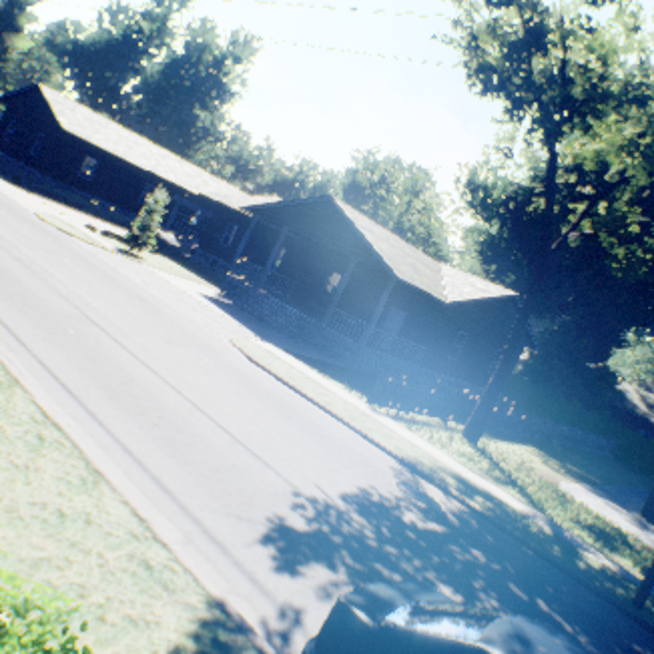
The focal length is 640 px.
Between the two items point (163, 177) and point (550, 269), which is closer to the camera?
point (550, 269)

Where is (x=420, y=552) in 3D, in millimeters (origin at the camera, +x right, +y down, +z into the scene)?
(1551, 3646, 10436)

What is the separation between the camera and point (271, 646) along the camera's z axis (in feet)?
20.2

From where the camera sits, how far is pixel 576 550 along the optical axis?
571 inches

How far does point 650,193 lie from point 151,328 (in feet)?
135

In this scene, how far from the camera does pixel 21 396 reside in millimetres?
9355

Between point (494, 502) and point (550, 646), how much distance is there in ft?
36.3

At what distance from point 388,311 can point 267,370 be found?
50.4ft

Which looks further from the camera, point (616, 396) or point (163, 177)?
point (616, 396)

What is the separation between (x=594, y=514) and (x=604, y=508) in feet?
8.35

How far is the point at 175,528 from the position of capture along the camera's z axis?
784 centimetres

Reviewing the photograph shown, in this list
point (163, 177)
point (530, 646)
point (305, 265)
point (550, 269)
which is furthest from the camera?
point (163, 177)

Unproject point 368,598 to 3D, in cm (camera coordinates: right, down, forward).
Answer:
(37, 227, 544)

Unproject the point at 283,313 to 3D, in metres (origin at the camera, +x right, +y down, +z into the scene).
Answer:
(-1.92, -0.66, 30.72)

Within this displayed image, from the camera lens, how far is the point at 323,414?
17.2 meters

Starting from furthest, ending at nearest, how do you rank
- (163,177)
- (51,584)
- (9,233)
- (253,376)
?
(163,177), (9,233), (253,376), (51,584)

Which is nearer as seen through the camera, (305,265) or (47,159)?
(305,265)

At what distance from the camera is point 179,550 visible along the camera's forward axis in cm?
714

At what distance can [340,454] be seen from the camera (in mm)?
14032

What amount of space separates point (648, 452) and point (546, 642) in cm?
4412

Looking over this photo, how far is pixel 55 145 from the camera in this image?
44698 mm

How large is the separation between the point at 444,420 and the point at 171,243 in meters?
22.3

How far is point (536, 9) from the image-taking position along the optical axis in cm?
2208
